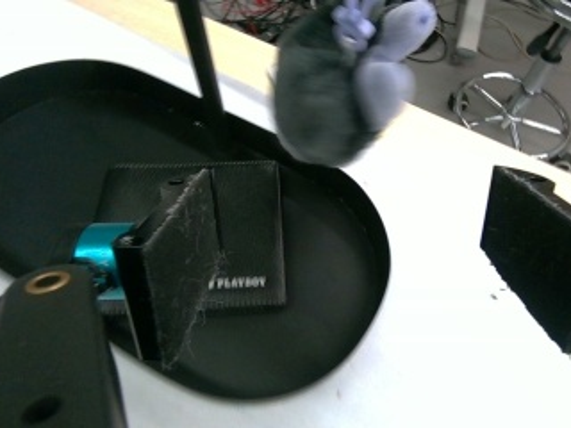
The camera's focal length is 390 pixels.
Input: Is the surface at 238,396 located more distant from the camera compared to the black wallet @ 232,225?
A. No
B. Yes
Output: A. No
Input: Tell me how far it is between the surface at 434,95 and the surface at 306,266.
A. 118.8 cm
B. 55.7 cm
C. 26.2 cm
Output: A. 118.8 cm
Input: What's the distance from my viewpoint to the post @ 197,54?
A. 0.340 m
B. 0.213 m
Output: B. 0.213 m
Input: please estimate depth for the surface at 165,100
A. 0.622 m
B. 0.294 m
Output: B. 0.294 m
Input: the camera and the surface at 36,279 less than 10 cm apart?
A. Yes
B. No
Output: A. Yes
